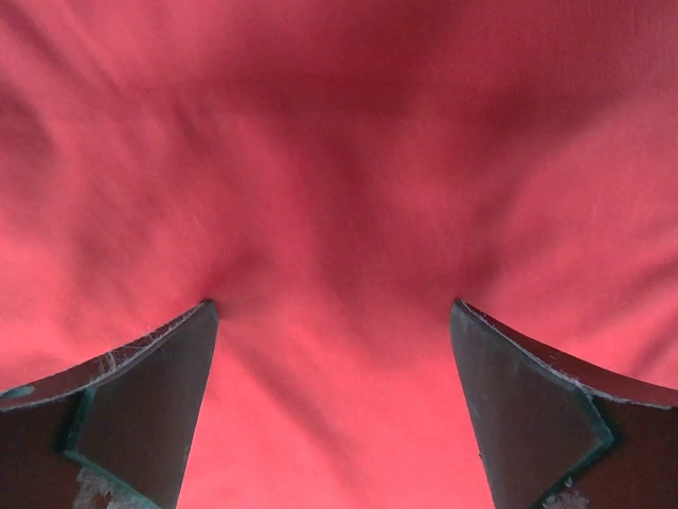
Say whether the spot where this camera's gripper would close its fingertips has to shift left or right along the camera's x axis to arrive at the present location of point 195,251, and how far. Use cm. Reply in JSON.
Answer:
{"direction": "left", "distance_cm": 4.7}

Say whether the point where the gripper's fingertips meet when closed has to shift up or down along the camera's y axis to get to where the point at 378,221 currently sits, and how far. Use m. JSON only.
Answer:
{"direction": "up", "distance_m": 0.032}

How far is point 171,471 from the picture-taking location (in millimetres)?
109

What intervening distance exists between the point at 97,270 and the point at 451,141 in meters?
0.13

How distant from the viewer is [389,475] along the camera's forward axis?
0.638 ft

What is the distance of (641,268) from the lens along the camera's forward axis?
14.4 centimetres

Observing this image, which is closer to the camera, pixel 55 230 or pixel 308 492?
pixel 55 230

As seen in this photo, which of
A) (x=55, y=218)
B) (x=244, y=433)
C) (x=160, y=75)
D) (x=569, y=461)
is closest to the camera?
(x=569, y=461)

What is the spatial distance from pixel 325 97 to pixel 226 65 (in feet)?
0.10

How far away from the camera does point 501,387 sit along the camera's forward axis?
103 mm

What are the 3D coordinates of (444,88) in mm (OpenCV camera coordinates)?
(31, -48, 118)

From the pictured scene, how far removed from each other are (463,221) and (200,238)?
0.291 ft

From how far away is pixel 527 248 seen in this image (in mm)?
142

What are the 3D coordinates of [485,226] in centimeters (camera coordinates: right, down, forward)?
(5.0, -1.0, 13.8)

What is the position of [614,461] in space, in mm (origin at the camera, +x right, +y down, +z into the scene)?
(42, 31, 62)

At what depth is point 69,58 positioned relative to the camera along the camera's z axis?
0.385 feet

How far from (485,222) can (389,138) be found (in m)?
0.04

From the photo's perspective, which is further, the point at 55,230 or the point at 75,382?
the point at 55,230

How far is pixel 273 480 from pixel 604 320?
16.1 centimetres

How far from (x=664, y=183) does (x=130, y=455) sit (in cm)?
16.9

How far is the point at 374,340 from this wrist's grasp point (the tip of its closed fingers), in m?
0.02

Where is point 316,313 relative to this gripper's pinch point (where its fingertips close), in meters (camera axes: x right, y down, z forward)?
(-0.006, 0.001, 0.005)

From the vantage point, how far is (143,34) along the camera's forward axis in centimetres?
11.4

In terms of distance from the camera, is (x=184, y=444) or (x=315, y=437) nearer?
(x=184, y=444)

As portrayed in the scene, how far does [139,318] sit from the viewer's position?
0.513ft

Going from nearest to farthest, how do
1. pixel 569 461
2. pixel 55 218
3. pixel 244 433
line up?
pixel 569 461, pixel 55 218, pixel 244 433

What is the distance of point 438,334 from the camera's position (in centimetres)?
15.8
